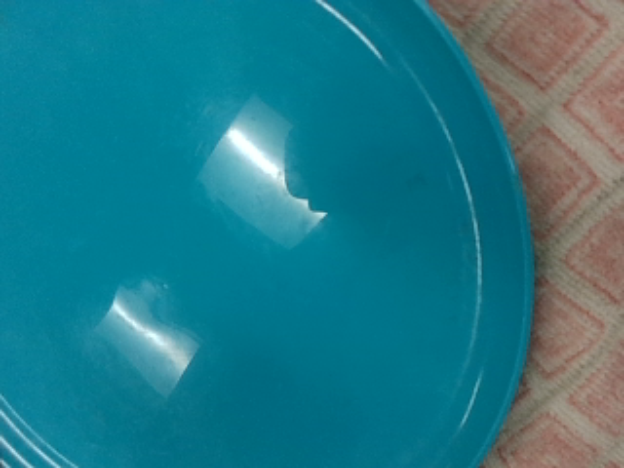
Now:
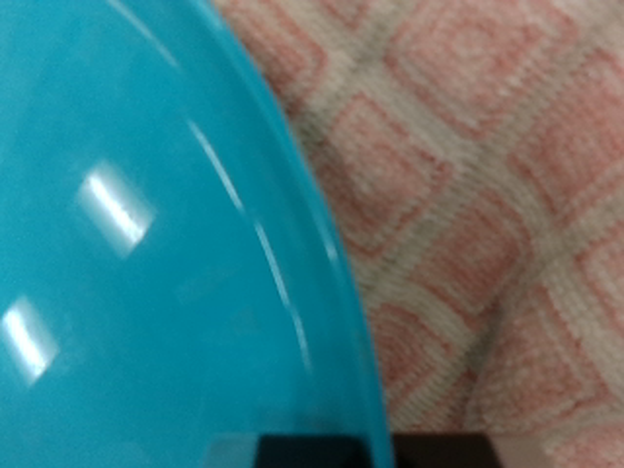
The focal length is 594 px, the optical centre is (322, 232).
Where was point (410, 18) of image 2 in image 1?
out of view
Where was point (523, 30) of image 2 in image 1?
out of view
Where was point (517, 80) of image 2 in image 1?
out of view
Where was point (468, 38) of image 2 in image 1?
out of view
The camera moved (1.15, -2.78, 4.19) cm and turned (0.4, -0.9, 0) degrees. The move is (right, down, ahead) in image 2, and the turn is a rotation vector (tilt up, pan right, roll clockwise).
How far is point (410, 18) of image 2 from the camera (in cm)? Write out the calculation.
In image 1: out of view, so can't triangulate
Estimated depth ~ 7.9 cm
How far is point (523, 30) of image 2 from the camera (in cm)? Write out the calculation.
In image 1: out of view, so can't triangulate
Estimated depth ~ 7.5 cm
